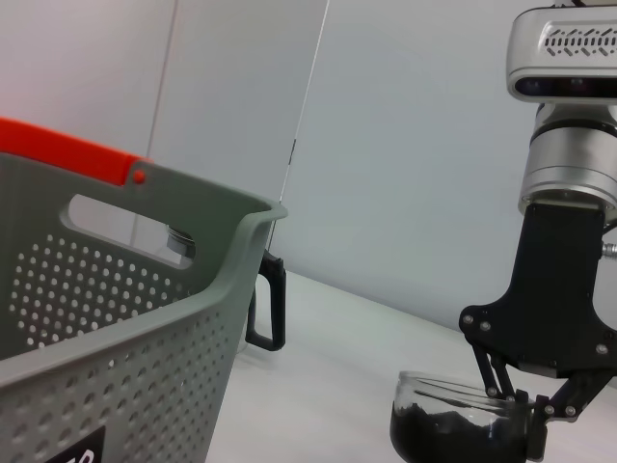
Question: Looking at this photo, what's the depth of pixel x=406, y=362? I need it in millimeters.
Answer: 695

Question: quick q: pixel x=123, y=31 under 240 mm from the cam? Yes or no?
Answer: no

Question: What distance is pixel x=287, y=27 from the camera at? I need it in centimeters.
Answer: 79.0

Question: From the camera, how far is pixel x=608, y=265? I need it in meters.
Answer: 0.810

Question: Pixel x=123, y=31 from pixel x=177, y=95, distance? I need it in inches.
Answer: 4.1

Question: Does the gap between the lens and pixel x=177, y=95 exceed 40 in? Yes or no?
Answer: no

